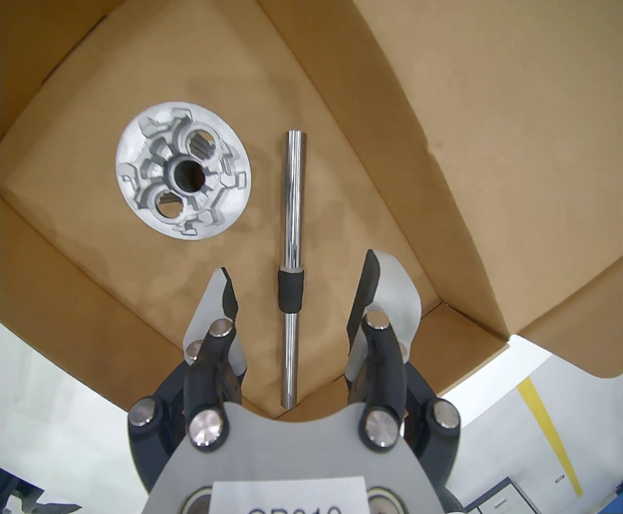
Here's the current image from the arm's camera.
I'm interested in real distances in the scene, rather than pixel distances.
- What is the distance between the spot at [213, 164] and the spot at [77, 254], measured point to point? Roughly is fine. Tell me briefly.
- Somewhere around 5 inches.
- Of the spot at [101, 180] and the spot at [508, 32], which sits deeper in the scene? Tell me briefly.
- The spot at [101, 180], I'd say.
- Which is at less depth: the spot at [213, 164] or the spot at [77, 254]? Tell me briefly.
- Going with the spot at [213, 164].
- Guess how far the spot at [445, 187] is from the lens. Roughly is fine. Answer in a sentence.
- It's about 4 inches away.
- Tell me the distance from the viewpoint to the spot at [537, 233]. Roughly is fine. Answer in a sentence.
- I'd estimate 5 inches.
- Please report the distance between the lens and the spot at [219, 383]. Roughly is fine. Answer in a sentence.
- I'd estimate 3 inches.
